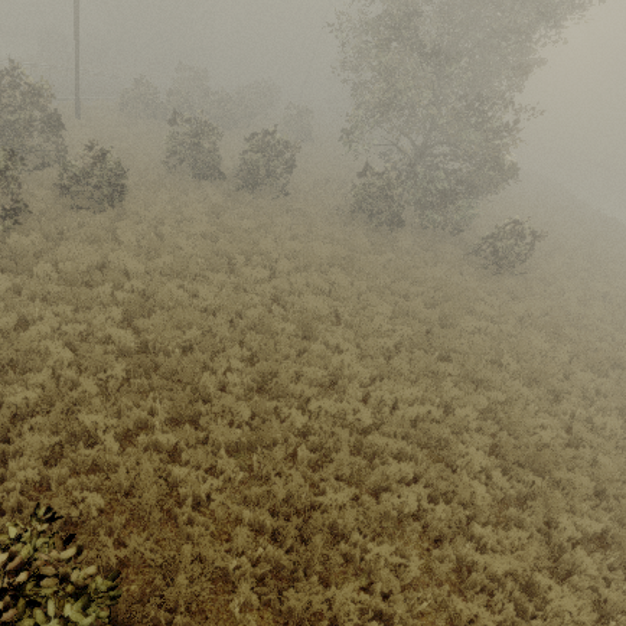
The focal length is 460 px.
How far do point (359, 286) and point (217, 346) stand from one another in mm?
6686

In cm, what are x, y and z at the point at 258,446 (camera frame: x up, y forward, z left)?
(-223, 741, 91)

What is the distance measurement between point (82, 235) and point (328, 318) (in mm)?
7558

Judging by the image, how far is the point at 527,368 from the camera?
42.2 feet

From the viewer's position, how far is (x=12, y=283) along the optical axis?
10743mm

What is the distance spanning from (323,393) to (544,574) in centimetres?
487

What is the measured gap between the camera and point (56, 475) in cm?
637

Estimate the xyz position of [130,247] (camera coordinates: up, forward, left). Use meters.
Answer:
(1.92, 13.69, 5.47)

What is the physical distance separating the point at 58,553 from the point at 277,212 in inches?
700

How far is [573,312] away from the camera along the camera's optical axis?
18629 mm

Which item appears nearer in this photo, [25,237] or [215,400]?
[215,400]

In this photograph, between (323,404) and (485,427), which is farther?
(485,427)

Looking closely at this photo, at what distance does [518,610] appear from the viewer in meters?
6.64

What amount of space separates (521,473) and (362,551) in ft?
13.0

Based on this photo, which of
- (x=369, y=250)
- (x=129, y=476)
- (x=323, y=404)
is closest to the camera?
(x=129, y=476)

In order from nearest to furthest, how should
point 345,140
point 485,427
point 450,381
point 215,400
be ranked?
point 215,400
point 485,427
point 450,381
point 345,140

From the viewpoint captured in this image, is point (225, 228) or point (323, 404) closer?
point (323, 404)

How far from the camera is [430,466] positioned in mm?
9115

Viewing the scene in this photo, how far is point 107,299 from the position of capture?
11.0 metres

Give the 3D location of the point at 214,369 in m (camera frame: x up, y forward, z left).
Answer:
(-1.25, 9.80, 2.16)

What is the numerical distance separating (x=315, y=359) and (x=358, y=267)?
720 cm

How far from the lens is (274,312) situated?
12779mm
